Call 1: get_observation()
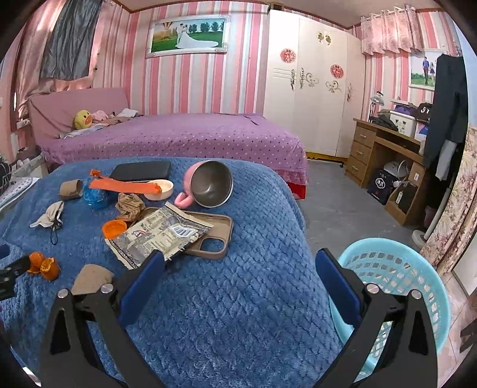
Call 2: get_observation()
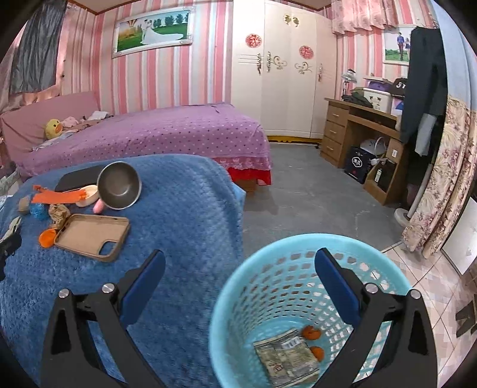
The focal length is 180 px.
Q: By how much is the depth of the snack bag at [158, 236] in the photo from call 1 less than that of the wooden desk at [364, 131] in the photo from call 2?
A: 1.35 m
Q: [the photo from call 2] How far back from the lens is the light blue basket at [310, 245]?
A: 0.23 m
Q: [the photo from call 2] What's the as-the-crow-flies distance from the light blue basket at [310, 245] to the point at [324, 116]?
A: 2.75 m
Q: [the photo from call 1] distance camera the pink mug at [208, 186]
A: 0.35 m
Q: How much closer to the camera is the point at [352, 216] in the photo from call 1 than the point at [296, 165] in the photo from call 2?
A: 0.56 m
